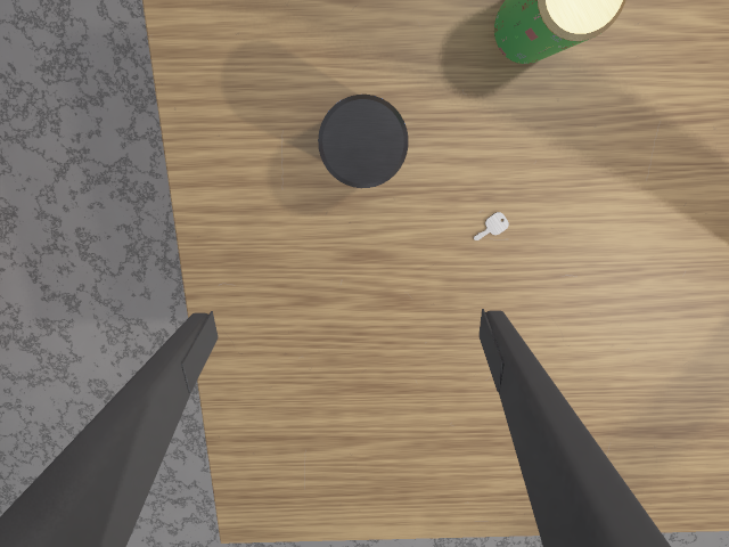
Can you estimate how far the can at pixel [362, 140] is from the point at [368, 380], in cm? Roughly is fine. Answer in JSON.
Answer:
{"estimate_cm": 30}
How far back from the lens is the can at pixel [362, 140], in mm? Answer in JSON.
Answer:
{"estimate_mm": 370}
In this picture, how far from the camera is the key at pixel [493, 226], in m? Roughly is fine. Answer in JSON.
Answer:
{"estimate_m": 0.50}
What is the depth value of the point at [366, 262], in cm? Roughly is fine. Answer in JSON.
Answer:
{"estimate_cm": 51}
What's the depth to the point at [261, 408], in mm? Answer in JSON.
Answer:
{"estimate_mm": 566}
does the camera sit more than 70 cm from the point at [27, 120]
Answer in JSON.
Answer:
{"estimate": true}
